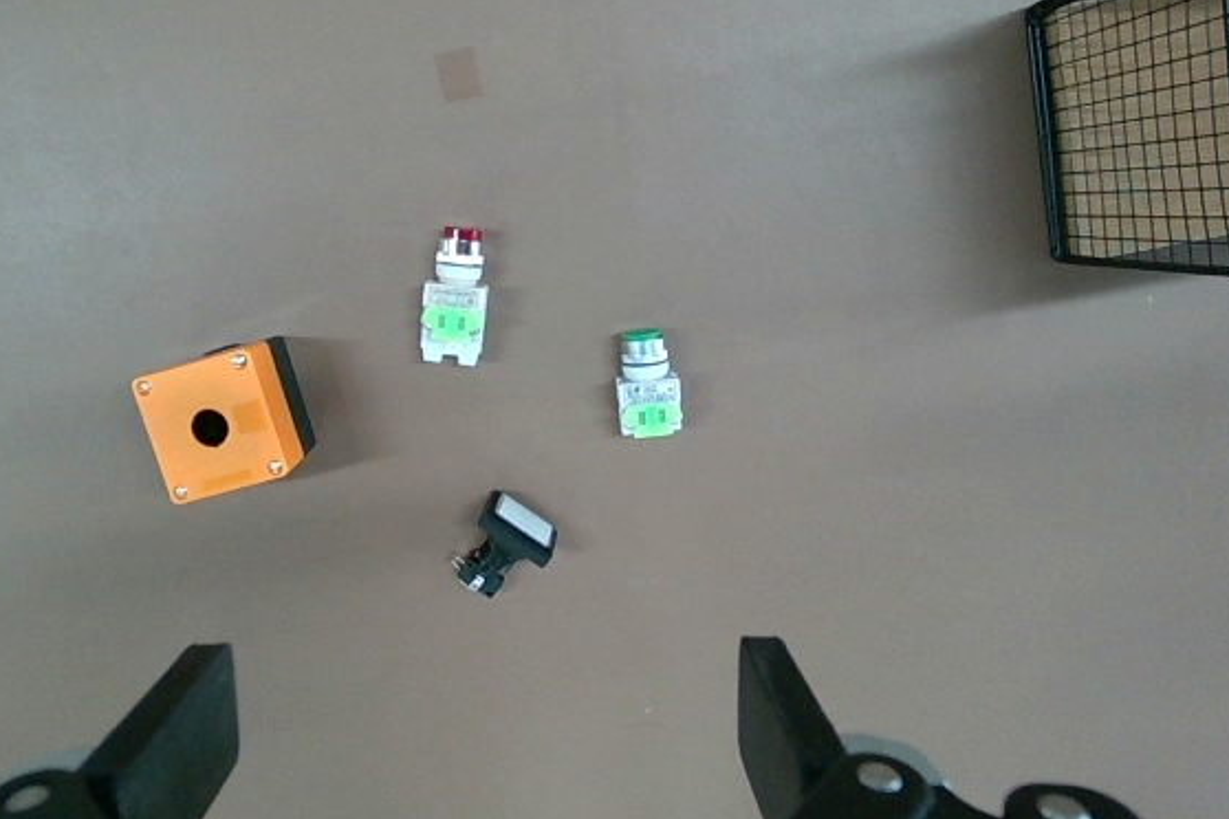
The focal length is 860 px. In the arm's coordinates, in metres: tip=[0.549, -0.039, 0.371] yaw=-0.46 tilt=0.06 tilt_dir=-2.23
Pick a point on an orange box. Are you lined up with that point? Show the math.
Orange box: at (223, 415)
Going straight down, the gripper lands at: (538, 346)
Gap right in the image ≈ -0.178 m
Gap up in the image ≈ -0.027 m
Image right, in the arm's axes = (cos(yaw), sin(yaw)) = (cos(-0.46), sin(-0.46)) = (0.896, -0.444)
Image up, in the arm's axes = (-sin(yaw), cos(yaw)) = (0.444, 0.896)
Move = gap right × image right + gap up × image up = -0.178 × (0.896, -0.444) + (-0.027) × (0.444, 0.896) = (-0.171, 0.055) m
New position = tip + move = (0.549, -0.039) + (-0.171, 0.055) = (0.378, 0.016) m
Distance to move = √((-0.171)² + 0.055²) = 0.180 m
Lined up (within 0.02 m)? 0.180 ≥ 0.02, so no
